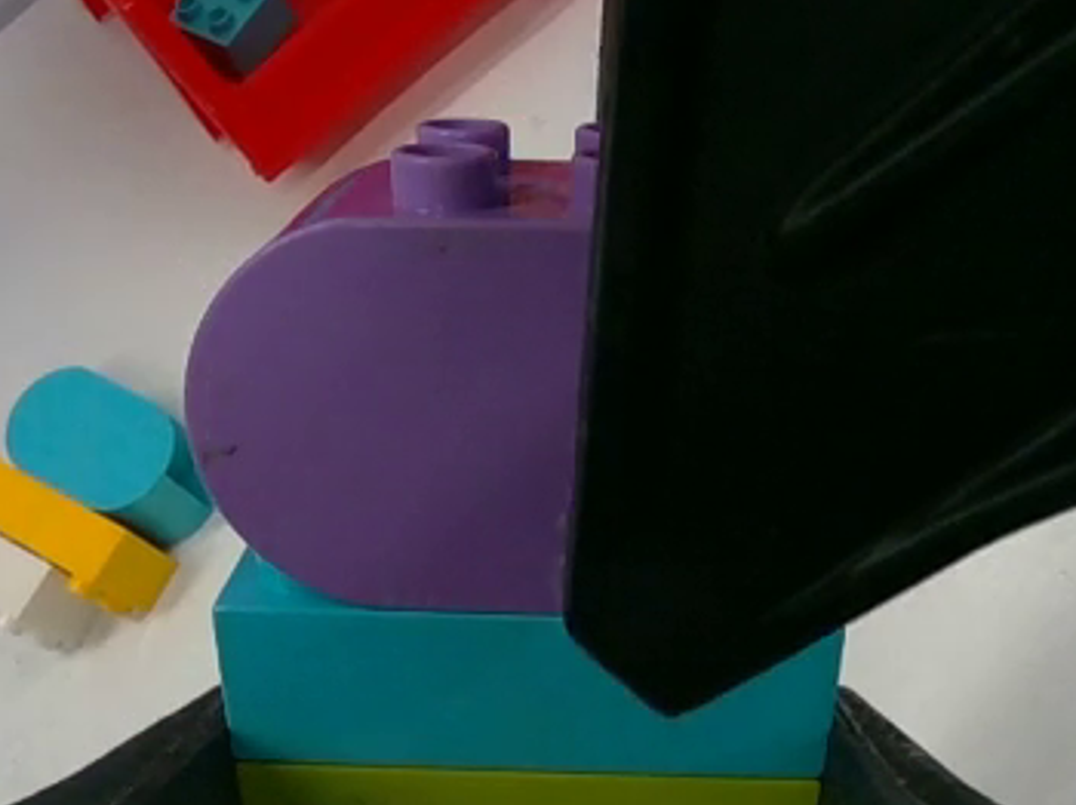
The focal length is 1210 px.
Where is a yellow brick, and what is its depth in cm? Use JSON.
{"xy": [106, 563], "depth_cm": 35.2}
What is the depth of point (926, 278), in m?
0.06
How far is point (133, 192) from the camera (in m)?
0.44
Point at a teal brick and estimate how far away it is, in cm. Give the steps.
Position in the image: (333, 683)
Edge pixels: (219, 653), (825, 736)
Span in pixels = √((825 − 219)² + (736 − 653)²) = 612 px
True span ≈ 6.2 cm
Depth = focal length × true span / span in pixels = 1210 × 6.2 / 612 = 12.3 cm
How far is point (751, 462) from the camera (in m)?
0.07
